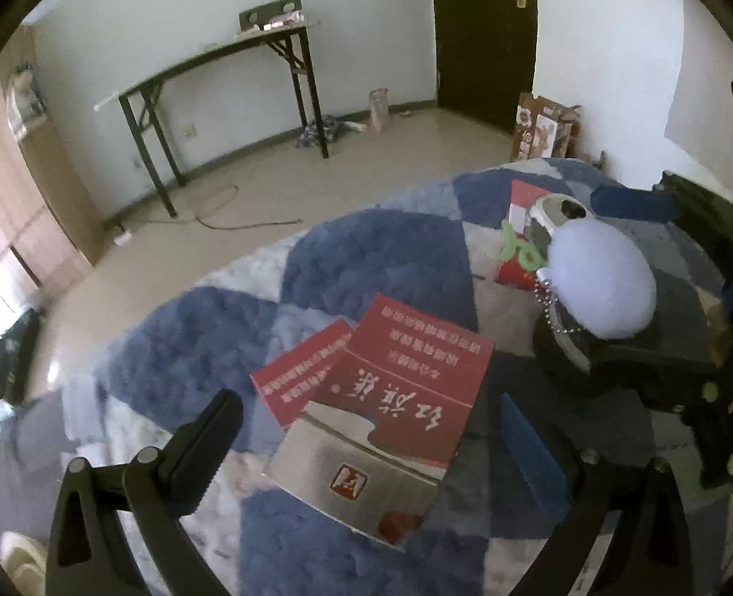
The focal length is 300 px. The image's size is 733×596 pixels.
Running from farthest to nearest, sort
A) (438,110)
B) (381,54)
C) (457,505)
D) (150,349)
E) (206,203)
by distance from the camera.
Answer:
(438,110) → (381,54) → (206,203) → (150,349) → (457,505)

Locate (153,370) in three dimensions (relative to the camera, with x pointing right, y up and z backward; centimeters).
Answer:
(-14.7, -5.0, -16.1)

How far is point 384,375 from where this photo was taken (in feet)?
0.362

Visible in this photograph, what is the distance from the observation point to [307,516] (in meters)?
0.114

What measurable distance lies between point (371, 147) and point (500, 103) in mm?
1033

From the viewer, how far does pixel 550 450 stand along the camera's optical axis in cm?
6.3

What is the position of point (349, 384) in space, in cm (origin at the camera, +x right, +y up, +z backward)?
(-0.6, -3.3, -10.9)

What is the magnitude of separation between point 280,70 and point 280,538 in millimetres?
2057

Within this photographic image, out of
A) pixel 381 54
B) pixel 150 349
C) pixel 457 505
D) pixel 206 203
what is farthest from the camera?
pixel 381 54

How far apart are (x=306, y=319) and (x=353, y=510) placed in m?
0.121

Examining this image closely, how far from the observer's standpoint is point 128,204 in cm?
138.1

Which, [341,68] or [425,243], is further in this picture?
[341,68]

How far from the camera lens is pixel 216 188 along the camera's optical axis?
141.0cm

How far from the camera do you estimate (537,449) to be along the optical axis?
0.069 meters

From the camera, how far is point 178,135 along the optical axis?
1.328 m

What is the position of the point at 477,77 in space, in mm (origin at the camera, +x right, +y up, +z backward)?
(806, 1615, -1598)

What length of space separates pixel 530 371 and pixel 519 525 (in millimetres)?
89

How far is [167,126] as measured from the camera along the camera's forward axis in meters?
1.249

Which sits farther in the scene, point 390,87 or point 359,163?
point 390,87

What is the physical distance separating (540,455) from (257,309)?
0.577 feet

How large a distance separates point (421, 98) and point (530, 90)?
3.177ft

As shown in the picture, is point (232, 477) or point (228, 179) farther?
point (228, 179)

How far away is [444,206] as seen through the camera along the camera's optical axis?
23.8 centimetres
